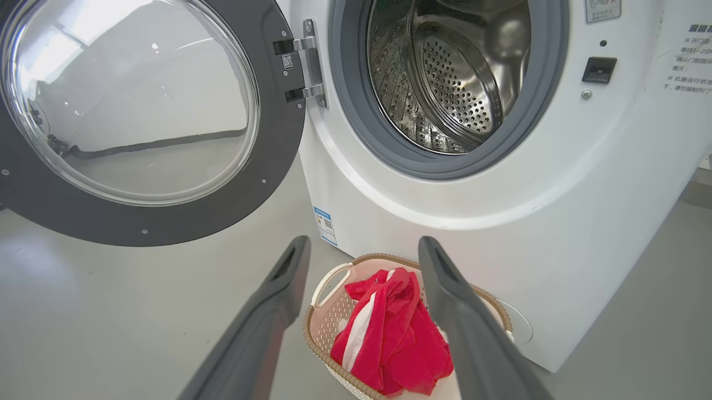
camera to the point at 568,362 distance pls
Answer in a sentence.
The point at 568,362 appears at a camera distance of 489 millimetres.
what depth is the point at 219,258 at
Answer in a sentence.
In camera coordinates, the point at 219,258 has a depth of 842 millimetres.
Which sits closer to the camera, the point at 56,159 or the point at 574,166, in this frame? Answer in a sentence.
Checking the point at 56,159 against the point at 574,166, the one with less depth is the point at 574,166.
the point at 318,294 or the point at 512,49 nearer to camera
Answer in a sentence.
In the depth comparison of the point at 318,294 and the point at 512,49, the closer one is the point at 318,294.
